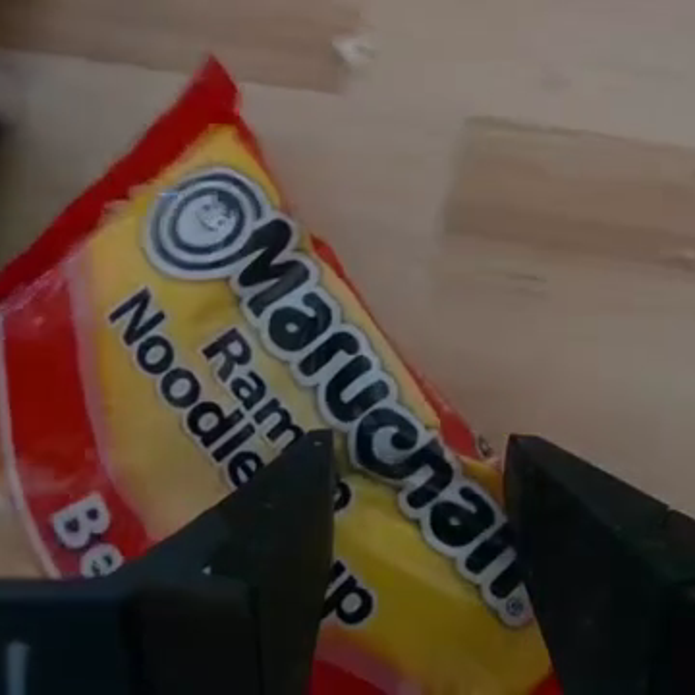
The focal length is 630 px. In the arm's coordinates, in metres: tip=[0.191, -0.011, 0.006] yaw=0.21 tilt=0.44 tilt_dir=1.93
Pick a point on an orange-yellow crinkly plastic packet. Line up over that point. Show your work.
Orange-yellow crinkly plastic packet: at (228, 425)
Spot straight below the gripper: (424, 462)
Gap right in the image ~ -0.035 m
Gap up in the image ~ 0.005 m
Image right, in the arm's axes = (cos(yaw), sin(yaw)) = (cos(0.21), sin(0.21)) = (0.978, 0.208)
Image up, in the arm's axes = (-sin(yaw), cos(yaw)) = (-0.208, 0.978)
Move = gap right * image right + gap up * image up = -0.035 * (0.978, 0.208) + 0.005 * (-0.208, 0.978) = (-0.035, -0.002) m
Goal = tip + move = (0.191, -0.011) + (-0.035, -0.002) = (0.156, -0.013) m
Distance to move = sqrt((-0.035)**2 + (-0.002)**2) = 0.035 m
Lined up before moving (within 0.02 m)? 0.035 >= 0.02, so no
